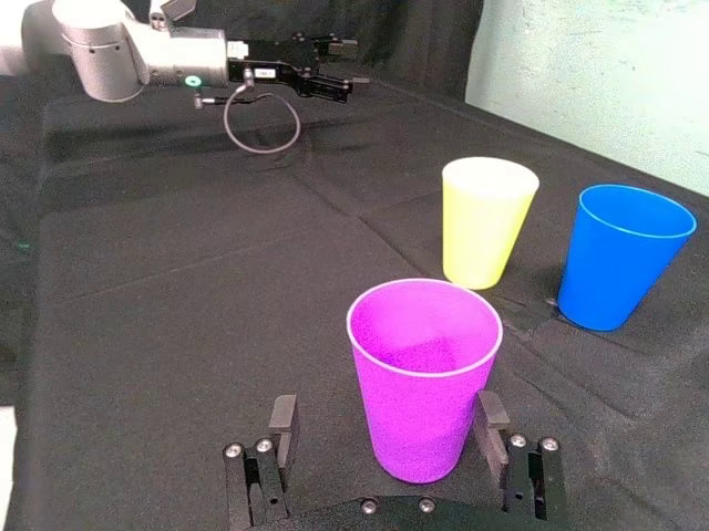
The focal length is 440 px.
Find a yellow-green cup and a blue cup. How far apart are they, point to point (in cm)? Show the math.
Yellow-green cup: pixel (486, 221), depth ≈ 28.3 cm
Blue cup: pixel (620, 256), depth ≈ 25.0 cm
Gap in the image plane ≈ 7.2 cm
Depth gap = 28.3 - 25.0 = 3.3 cm
Total distance = √(gap in the image plane² + depth gap²) = √(7.2² + 3.3²) = 7.9 cm
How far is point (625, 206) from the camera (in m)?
0.29
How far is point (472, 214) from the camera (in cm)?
28.4
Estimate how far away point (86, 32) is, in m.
0.39
